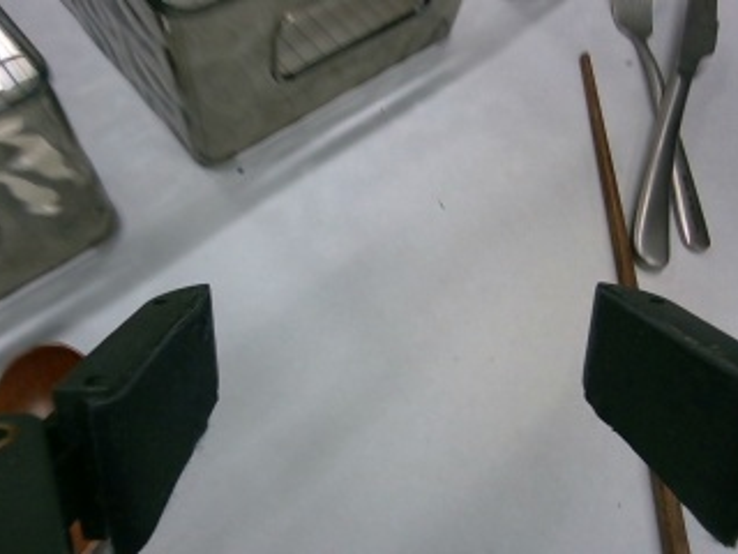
Prompt: whether pixel (x=483, y=229) is farther from the viewer than pixel (x=192, y=511)
Answer yes or no.
Response: yes

Prompt: Is the camera closer to pixel (x=383, y=238) than to pixel (x=381, y=435)? Answer yes or no.
Response: no

Prompt: Work out which of pixel (x=390, y=121) and pixel (x=704, y=412) is closer to the camera.
Response: pixel (x=704, y=412)

Prompt: From the camera, how far is pixel (x=709, y=488) in mm?
Response: 73 millimeters

Prompt: Pixel (x=192, y=511) from pixel (x=390, y=121), distance in mm?
Response: 177 millimeters

